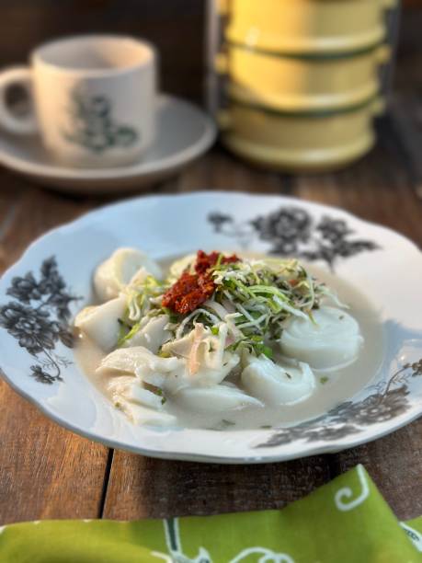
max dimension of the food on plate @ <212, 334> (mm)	155
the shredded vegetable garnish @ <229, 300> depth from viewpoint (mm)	661
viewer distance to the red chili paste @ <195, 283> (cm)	66.9
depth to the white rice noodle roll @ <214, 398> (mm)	614
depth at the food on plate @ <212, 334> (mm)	633
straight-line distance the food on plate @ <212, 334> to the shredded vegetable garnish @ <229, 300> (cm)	3.4
